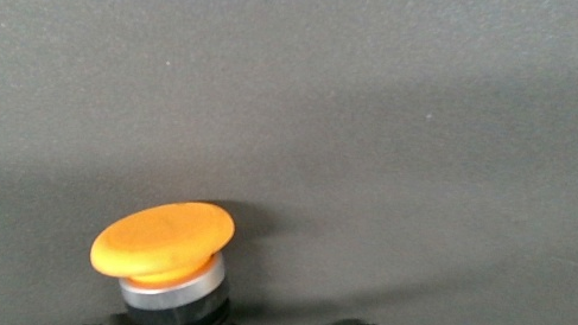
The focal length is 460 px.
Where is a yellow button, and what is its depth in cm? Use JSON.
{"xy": [157, 246], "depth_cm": 12.3}
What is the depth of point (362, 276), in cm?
14.9
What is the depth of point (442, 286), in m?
0.149
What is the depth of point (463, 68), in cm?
13.3
